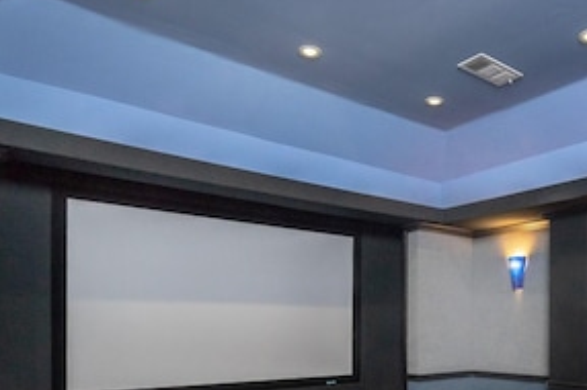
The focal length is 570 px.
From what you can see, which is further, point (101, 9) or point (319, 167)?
point (319, 167)

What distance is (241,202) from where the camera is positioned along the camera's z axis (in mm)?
5124

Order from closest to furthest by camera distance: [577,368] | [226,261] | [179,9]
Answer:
[179,9] < [577,368] < [226,261]

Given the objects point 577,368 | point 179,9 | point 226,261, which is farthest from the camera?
point 226,261

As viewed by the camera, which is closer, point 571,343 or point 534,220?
point 571,343

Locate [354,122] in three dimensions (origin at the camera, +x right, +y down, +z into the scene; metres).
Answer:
(0.52, -0.57, 4.82)

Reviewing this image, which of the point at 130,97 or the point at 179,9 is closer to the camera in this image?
the point at 179,9

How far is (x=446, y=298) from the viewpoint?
18.6 ft

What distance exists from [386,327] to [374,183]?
143cm

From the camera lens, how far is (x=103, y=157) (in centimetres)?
420

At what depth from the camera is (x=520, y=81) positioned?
156 inches

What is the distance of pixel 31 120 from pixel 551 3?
10.5ft

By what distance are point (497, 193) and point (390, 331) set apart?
5.68ft

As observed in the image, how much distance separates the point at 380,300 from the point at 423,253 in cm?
64

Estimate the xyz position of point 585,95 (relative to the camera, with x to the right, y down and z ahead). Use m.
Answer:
(2.12, -0.74, 3.98)

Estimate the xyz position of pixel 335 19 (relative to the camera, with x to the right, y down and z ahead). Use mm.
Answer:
(270, -963, 3444)

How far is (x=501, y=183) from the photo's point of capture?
17.3ft

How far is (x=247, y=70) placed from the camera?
418cm

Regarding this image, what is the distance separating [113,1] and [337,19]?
116cm

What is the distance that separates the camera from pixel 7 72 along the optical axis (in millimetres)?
4119

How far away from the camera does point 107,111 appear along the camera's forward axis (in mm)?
4414

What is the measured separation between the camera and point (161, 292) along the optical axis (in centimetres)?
470

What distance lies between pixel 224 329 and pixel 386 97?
228 cm
